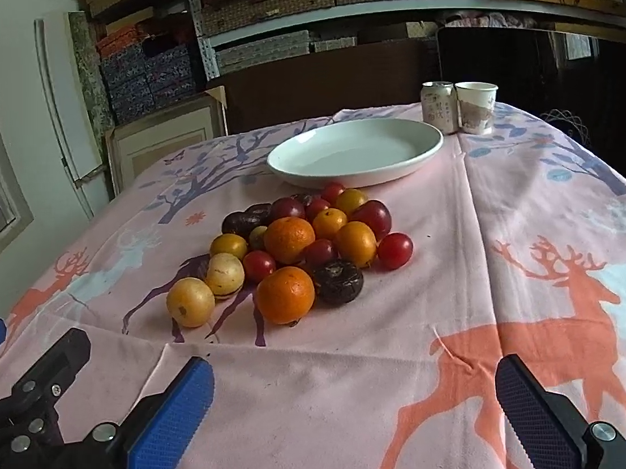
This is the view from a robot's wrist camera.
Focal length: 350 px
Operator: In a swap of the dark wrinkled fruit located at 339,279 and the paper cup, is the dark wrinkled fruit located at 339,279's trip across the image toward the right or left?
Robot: right
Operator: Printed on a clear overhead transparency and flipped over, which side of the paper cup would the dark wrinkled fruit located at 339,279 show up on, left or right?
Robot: right
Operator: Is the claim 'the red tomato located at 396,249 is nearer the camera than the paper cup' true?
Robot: yes
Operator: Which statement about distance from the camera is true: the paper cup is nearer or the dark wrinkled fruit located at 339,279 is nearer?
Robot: the dark wrinkled fruit is nearer
